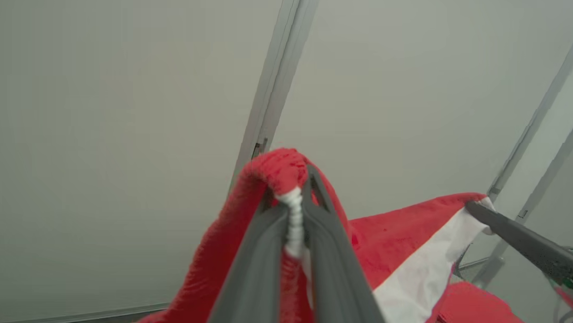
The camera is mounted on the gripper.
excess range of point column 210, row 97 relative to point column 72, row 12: 5 inches
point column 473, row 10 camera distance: 22 inches
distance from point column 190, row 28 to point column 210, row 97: 4 inches
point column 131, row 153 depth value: 17 inches
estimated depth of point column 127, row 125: 16 inches
